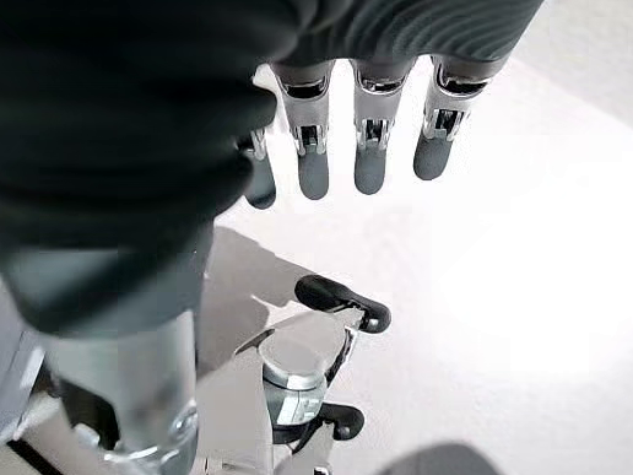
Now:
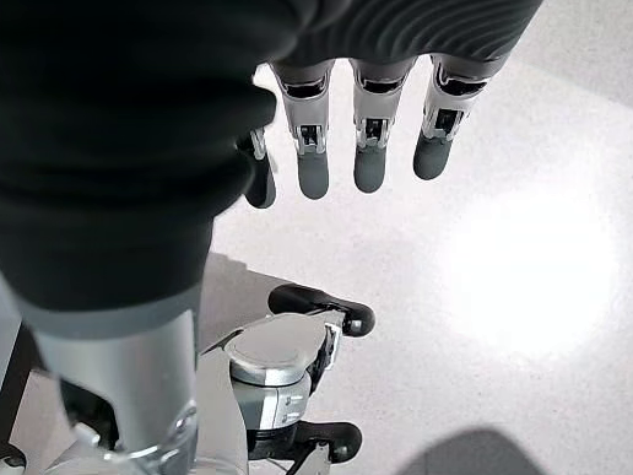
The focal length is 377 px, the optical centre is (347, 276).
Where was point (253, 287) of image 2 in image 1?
[281, 276]
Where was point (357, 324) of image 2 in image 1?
[374, 323]
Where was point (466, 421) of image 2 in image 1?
[461, 423]
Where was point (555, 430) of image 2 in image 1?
[542, 444]
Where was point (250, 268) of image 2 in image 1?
[278, 255]
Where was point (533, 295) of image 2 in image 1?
[543, 320]
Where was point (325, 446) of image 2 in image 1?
[330, 424]
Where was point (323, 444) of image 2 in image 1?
[328, 423]
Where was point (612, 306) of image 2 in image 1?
[617, 342]
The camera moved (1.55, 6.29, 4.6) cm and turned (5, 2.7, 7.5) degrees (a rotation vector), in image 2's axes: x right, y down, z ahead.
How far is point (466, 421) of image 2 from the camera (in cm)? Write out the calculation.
Same point in image 1: (461, 423)
Lens distortion: small
Without the rotation = (461, 423) rotated by (-5, -2.7, -7.5) degrees = (466, 444)
Shift in y = 444 - 421 = 23 px
Pixels from centre = 444 - 276 = 168 px
Depth = (focal length × move down - pixels from centre × move ahead) / shift = (377 × 6.29 - 168 × 4.6) / 23 = (2371.33 - 772.8) / 23 = 1598.53 / 23 = 69.5 cm
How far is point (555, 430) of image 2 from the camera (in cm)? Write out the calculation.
Same point in image 1: (542, 444)
Lens distortion: small
Without the rotation = (542, 444) rotated by (-5, -2.7, -7.5) degrees = (550, 453)
Shift in y = 453 - 430 = 23 px
Pixels from centre = 453 - 276 = 177 px
Depth = (focal length × move down - pixels from centre × move ahead) / shift = (377 × 6.29 - 177 × 4.6) / 23 = (2371.33 - 814.2) / 23 = 1557.13 / 23 = 67.7 cm
